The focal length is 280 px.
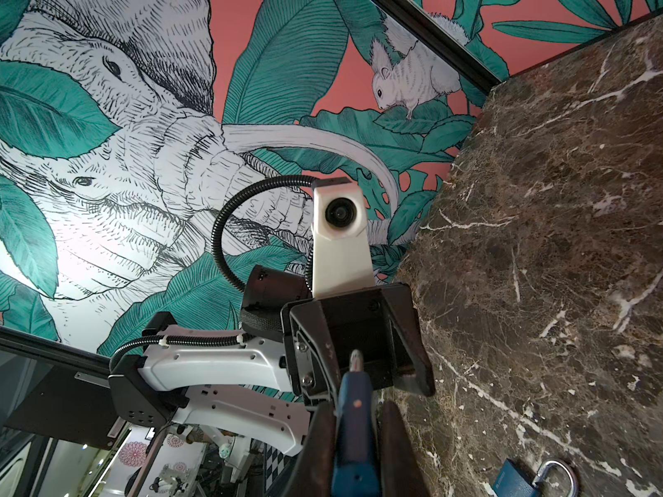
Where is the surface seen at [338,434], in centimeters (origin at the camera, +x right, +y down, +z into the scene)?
(0.2, 4.6, 7.3)

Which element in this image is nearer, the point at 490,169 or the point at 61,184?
the point at 490,169

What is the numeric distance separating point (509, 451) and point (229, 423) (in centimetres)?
36.9

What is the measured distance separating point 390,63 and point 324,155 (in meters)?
0.253

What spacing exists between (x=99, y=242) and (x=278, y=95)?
508 millimetres

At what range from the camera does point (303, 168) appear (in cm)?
68.5

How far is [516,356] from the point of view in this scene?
32.4cm

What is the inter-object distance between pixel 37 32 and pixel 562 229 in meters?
0.939

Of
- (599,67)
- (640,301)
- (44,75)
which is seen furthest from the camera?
(44,75)

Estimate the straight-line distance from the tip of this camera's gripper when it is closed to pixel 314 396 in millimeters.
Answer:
89

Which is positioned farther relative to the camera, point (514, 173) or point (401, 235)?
point (401, 235)

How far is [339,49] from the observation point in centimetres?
64.2

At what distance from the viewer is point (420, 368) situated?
0.424 feet

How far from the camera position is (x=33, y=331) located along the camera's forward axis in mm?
704

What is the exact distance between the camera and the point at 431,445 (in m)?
0.387

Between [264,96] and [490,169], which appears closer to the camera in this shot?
[490,169]

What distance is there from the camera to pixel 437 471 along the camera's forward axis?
1.184 feet

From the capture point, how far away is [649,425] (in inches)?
7.79

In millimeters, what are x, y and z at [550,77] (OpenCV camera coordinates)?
(388, -283, 471)

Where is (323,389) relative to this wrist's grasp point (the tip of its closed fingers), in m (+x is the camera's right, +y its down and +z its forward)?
(-0.011, 0.029, 0.080)

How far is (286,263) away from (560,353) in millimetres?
580

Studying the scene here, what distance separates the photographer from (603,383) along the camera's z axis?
23.5cm

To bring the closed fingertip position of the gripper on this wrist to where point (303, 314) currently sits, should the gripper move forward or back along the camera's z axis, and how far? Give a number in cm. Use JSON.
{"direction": "forward", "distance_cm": 8.4}

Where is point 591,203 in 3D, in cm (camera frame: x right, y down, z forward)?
(31.6, -5.1, 31.4)

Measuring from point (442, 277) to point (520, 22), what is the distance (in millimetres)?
462

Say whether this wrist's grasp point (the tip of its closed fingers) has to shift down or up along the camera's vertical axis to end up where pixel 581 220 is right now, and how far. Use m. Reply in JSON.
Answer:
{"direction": "up", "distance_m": 0.085}

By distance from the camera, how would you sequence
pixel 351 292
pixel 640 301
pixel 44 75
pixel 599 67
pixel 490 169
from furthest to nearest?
pixel 44 75 → pixel 490 169 → pixel 599 67 → pixel 640 301 → pixel 351 292
